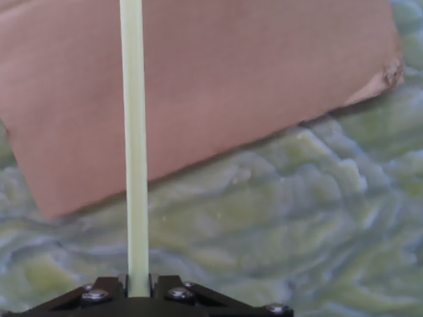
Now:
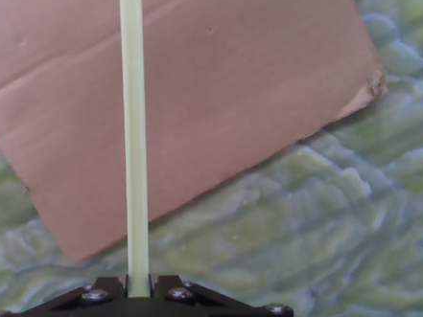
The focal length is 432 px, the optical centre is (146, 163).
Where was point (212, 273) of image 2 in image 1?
[190, 249]
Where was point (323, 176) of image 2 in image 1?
[320, 164]
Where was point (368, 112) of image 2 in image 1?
[379, 103]
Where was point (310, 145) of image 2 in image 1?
[312, 129]
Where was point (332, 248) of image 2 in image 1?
[317, 241]
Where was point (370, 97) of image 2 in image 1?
[384, 86]
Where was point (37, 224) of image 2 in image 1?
[14, 173]
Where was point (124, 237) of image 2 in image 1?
[104, 198]
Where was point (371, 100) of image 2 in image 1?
[385, 89]
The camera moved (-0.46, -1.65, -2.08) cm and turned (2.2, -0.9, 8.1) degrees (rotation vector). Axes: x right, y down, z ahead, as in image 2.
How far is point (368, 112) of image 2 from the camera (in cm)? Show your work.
Match in image 1: (379, 103)
Lens distortion: small
Without the rotation = (379, 103) rotated by (-2.2, 0.9, -8.1) degrees = (377, 87)
Shift in y = 87 - 112 = -25 px
Pixels from centre = 87 - 163 = -76 px
Depth = (focal length · move down - pixels from centre · move ahead) / shift = (432 · (-1.65) - (-76) · (-2.08)) / (-25) = (-712.8 - 158.08) / (-25) = -870.88 / (-25) = 34.8 cm
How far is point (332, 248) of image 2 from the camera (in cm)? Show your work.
Match in image 1: (317, 241)
Lens distortion: small
Without the rotation = (317, 241) rotated by (-2.2, 0.9, -8.1) degrees = (337, 233)
Shift in y = 233 - 248 = -15 px
Pixels from centre = 233 - 163 = 70 px
Depth = (focal length · move down - pixels from centre · move ahead) / shift = (432 · (-1.65) - 70 · (-2.08)) / (-15) = (-712.8 - (-145.6)) / (-15) = -567.2 / (-15) = 37.8 cm
